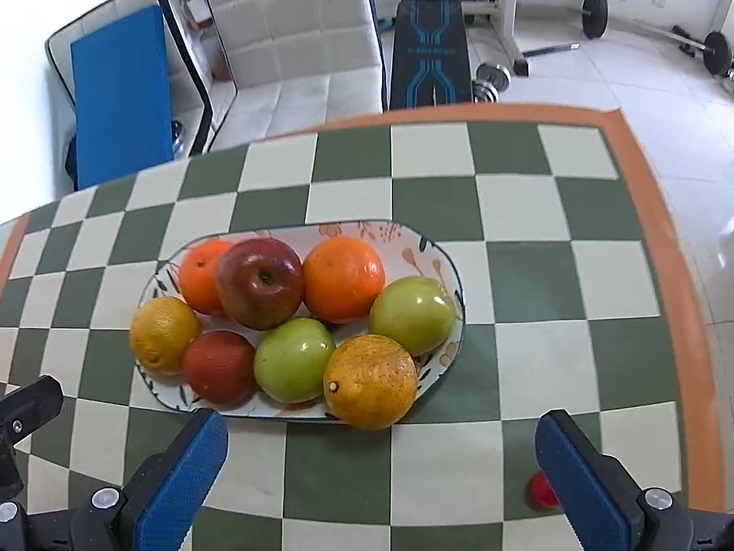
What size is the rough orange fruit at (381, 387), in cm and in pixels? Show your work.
Actual span ~ 5.5 cm
Edges: (328, 361), (413, 403)
Span in pixels = sqrt((413 - 328)**2 + (403 - 361)**2) = 95 px
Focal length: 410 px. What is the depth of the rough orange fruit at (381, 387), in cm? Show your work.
Depth = focal length * actual span / span in pixels = 410 * 5.5 / 95 = 23.7 cm
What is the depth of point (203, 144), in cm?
92.9
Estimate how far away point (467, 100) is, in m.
1.235
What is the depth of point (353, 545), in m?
0.250
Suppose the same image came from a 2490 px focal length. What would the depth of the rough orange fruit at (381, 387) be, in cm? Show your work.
Depth = focal length * actual span / span in pixels = 2490 * 5.5 / 95 = 144.2 cm
